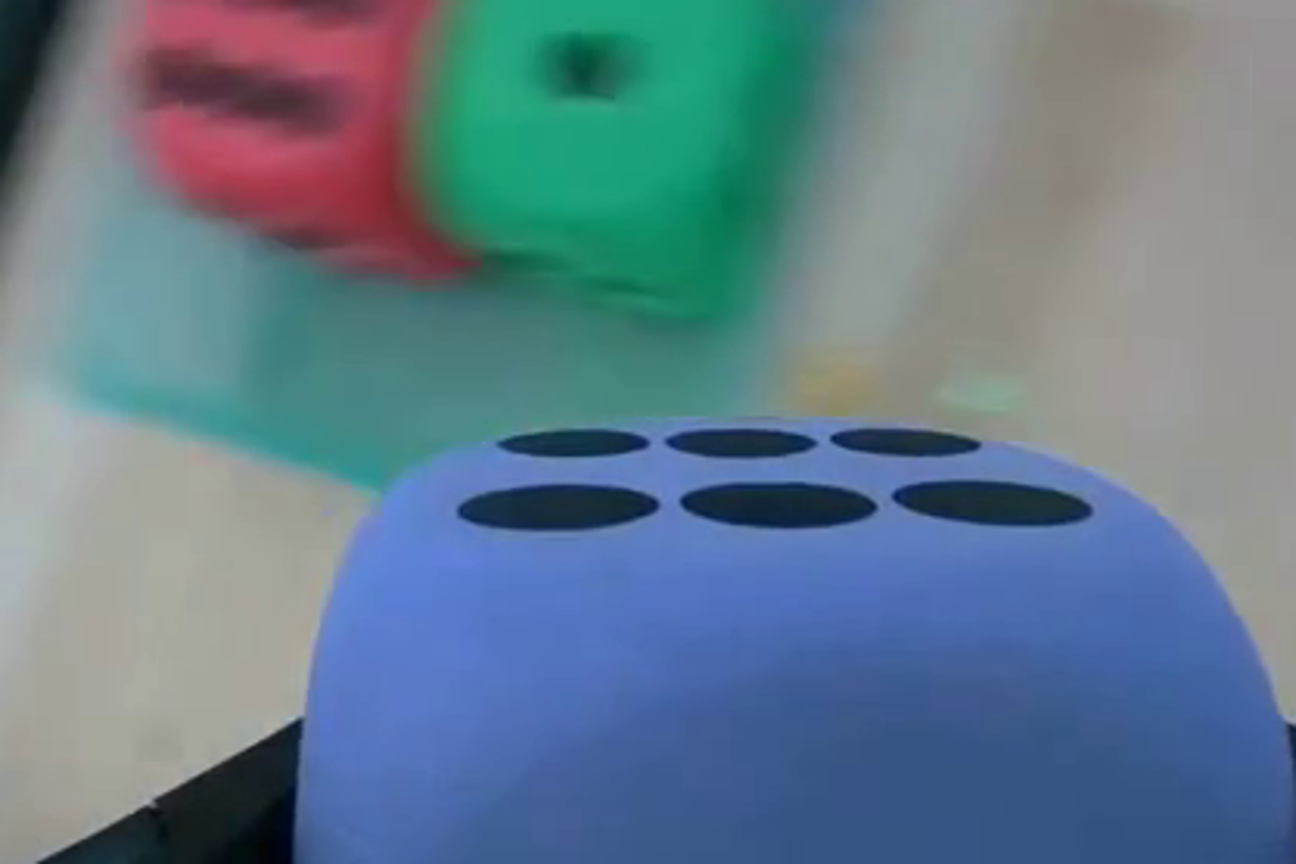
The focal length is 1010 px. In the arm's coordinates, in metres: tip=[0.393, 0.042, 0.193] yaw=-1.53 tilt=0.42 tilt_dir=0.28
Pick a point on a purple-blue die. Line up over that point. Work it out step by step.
Purple-blue die: pixel (800, 772)
Spot straight below the gripper: (782, 713)
Gap right in the picture ≈ 0.002 m
Gap up in the picture ≈ 0.002 m
Picture right, in the arm's axes = (cos(yaw), sin(yaw)) = (cos(-1.53), sin(-1.53)) = (0.041, -0.999)
Picture up, in the arm's axes = (-sin(yaw), cos(yaw)) = (0.999, 0.041)
Move = gap right · picture right + gap up · picture up = 0.002 · (0.041, -0.999) + 0.002 · (0.999, 0.041) = (0.002, -0.002) m
Goal = tip + move = (0.393, 0.042) + (0.002, -0.002) = (0.395, 0.040) m
Distance to move = √(0.002² + (-0.002)²) = 0.003 m
Lined up already (within 0.02 m)? 0.003 < 0.02, so yes
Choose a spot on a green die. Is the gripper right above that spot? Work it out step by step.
Green die: pixel (613, 76)
Spot straight below the gripper: (782, 713)
Gap right in the picture ≈ -0.041 m
Gap up in the picture ≈ 0.135 m
Picture right, in the arm's axes = (cos(yaw), sin(yaw)) = (cos(-1.53), sin(-1.53)) = (0.041, -0.999)
Picture up, in the arm's axes = (-sin(yaw), cos(yaw)) = (0.999, 0.041)
Move = gap right · picture right + gap up · picture up = -0.041 · (0.041, -0.999) + 0.135 · (0.999, 0.041) = (0.133, 0.046) m
Goal = tip + move = (0.393, 0.042) + (0.133, 0.046) = (0.526, 0.088) m
Distance to move = √(0.133² + 0.046²) = 0.141 m
Lined up (within 0.02 m)? 0.141 ≥ 0.02, so no
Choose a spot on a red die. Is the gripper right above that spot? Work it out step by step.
Red die: pixel (278, 48)
Spot straight below the gripper: (782, 713)
Gap right in the picture ≈ -0.123 m
Gap up in the picture ≈ 0.147 m
Picture right, in the arm's axes = (cos(yaw), sin(yaw)) = (cos(-1.53), sin(-1.53)) = (0.041, -0.999)
Picture up, in the arm's axes = (-sin(yaw), cos(yaw)) = (0.999, 0.041)
Move = gap right · picture right + gap up · picture up = -0.123 · (0.041, -0.999) + 0.147 · (0.999, 0.041) = (0.142, 0.129) m
Goal = tip + move = (0.393, 0.042) + (0.142, 0.129) = (0.535, 0.171) m
Distance to move = √(0.142² + 0.129²) = 0.192 m
Lined up (within 0.02 m)? 0.192 ≥ 0.02, so no
